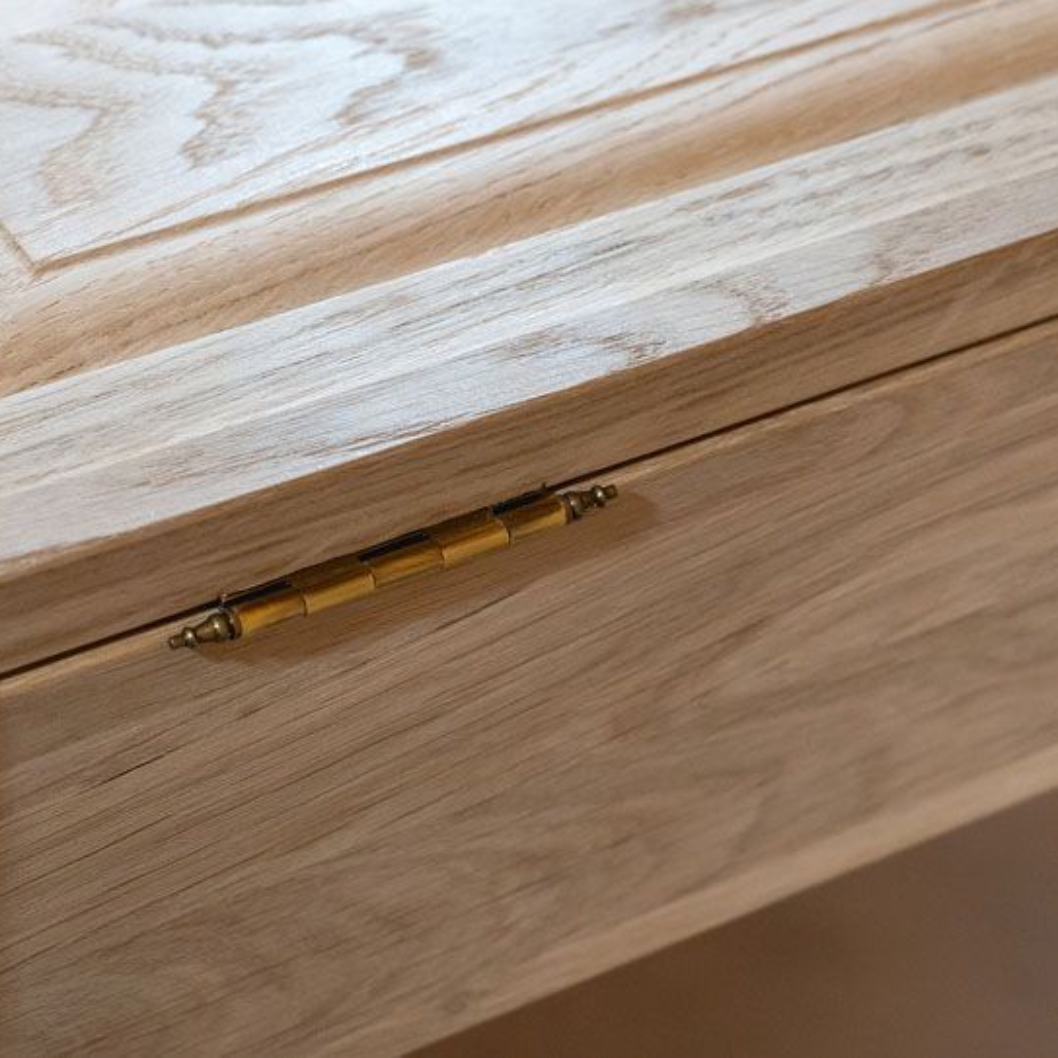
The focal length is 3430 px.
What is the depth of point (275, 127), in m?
0.592
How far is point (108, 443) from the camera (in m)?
0.517
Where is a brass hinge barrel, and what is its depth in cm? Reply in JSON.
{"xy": [386, 564], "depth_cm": 53.0}
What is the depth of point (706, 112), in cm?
59.8
